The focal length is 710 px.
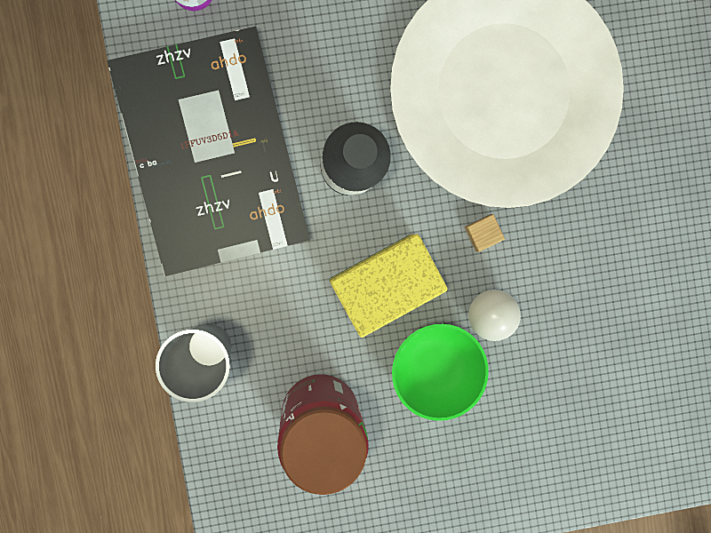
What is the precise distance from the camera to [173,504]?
1.400 meters

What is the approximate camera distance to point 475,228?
0.750 m

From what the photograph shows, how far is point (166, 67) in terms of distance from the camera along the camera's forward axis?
0.714 m

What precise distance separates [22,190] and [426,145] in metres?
0.930

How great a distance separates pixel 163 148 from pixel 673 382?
0.604 metres

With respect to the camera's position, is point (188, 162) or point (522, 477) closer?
point (188, 162)

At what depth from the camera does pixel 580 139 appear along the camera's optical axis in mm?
758

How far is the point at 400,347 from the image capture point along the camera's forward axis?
73.5cm

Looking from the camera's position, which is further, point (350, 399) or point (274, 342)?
point (274, 342)

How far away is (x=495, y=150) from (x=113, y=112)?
0.870m

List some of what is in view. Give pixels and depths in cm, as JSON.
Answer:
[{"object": "bowl", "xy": [440, 372], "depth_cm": 76.7}, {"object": "jar", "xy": [322, 435], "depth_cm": 61.8}, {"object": "ball", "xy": [494, 314], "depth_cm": 71.8}, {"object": "cup", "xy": [195, 362], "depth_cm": 74.0}]

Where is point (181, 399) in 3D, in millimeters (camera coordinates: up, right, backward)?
(-120, -156, -641)

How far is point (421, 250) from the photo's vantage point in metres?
0.725

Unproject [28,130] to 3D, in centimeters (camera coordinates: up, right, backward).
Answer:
(25.8, -61.8, -134.5)

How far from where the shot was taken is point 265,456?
76.2cm

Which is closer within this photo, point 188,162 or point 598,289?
point 188,162

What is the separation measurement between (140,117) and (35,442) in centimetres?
91.6

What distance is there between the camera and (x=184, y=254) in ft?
2.376
